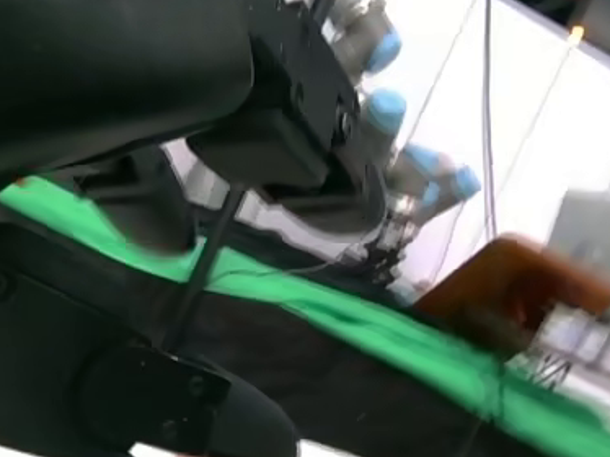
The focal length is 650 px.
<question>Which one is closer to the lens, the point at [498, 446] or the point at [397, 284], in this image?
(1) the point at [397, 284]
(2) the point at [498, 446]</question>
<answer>(2)</answer>
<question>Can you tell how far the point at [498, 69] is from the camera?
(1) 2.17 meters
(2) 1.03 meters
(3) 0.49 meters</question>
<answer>(1)</answer>
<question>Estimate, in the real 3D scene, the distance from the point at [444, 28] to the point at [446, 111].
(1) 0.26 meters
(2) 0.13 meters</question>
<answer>(1)</answer>
